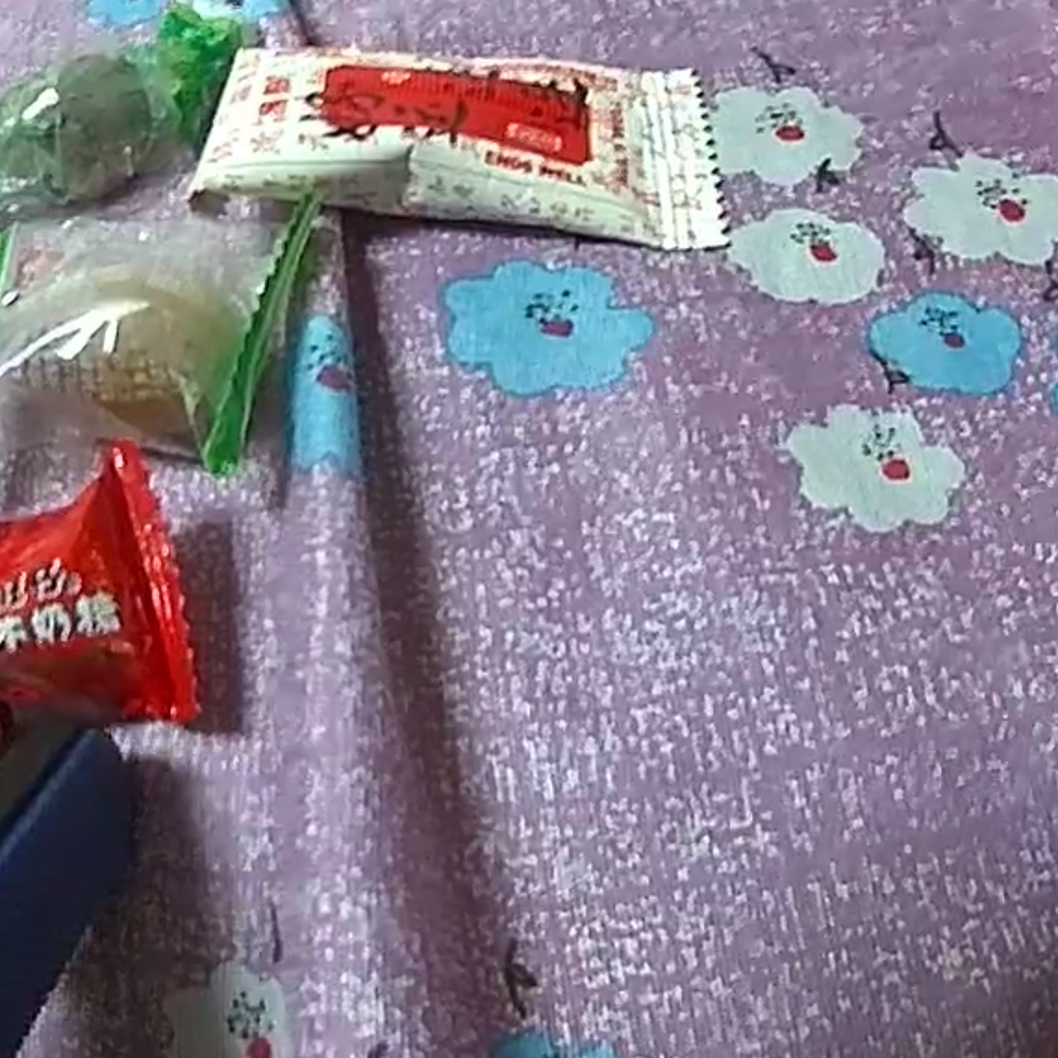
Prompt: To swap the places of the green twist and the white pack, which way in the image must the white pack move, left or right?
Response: left

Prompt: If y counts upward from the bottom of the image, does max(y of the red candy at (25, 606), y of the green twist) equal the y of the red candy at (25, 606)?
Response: no

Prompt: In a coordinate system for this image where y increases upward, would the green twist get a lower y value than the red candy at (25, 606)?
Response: no

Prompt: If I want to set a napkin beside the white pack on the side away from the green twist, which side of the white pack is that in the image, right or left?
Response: right

